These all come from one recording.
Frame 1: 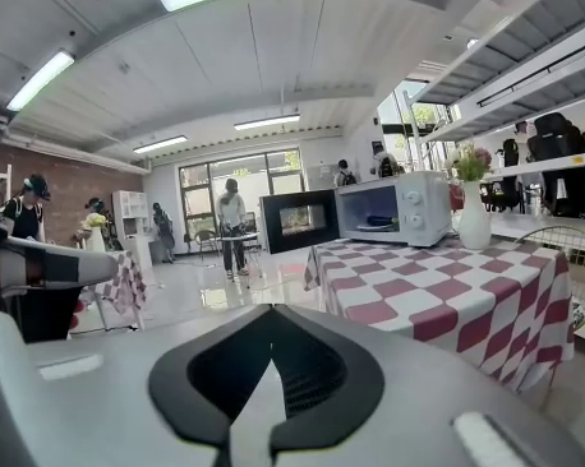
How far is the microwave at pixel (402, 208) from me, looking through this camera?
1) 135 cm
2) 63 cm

2

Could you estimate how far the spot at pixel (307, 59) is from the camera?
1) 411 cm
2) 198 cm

2

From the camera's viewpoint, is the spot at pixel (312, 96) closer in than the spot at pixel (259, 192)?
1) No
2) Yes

2

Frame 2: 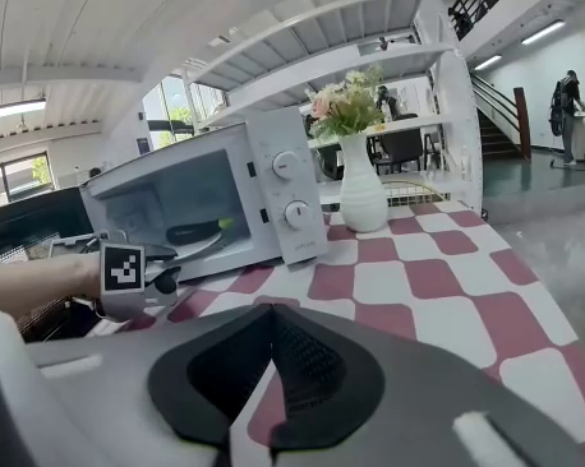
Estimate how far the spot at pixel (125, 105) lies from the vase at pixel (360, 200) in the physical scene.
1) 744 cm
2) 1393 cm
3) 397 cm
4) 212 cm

3

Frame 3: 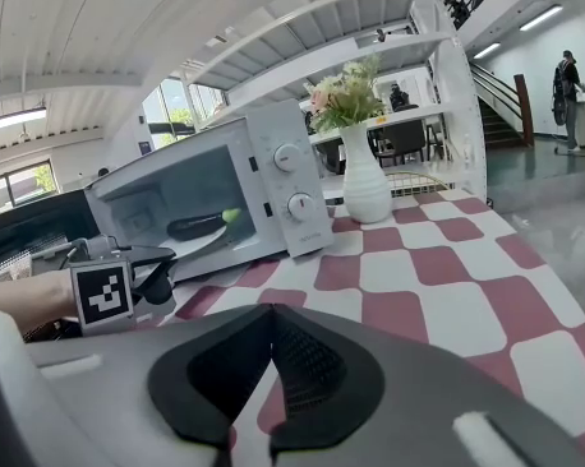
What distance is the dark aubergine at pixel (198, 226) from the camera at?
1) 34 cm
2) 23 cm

1

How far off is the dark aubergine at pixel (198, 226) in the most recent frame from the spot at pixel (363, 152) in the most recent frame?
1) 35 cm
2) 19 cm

1

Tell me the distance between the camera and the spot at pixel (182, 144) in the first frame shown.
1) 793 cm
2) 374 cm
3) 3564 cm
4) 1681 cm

2

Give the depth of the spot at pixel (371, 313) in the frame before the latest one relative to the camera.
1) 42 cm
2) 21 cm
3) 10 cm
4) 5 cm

2

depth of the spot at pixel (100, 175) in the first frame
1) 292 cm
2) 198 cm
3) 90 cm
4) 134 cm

1

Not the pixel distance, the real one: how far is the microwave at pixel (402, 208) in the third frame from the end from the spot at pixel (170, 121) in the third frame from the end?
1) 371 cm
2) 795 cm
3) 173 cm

1

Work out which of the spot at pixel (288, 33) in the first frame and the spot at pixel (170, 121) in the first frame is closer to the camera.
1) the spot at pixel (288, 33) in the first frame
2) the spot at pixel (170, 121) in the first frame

1

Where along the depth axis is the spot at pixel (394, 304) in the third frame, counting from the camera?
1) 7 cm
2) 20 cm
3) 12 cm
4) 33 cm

2

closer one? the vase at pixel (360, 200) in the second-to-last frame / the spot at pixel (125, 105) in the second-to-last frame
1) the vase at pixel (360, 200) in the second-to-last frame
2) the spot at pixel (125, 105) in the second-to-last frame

1

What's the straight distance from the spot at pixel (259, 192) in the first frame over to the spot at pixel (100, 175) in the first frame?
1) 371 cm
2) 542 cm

1

